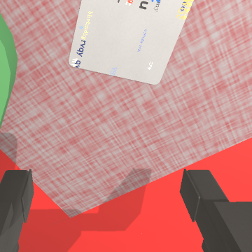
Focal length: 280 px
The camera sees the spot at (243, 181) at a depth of 22.6 cm.
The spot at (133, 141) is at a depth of 18.8 cm.
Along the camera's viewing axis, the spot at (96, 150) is 18.8 cm out.
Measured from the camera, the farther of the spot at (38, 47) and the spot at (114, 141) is the spot at (114, 141).
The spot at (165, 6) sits 14.3 cm from the camera.
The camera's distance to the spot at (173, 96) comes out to 17.4 cm.
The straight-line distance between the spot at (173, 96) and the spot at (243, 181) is 10.0 cm.
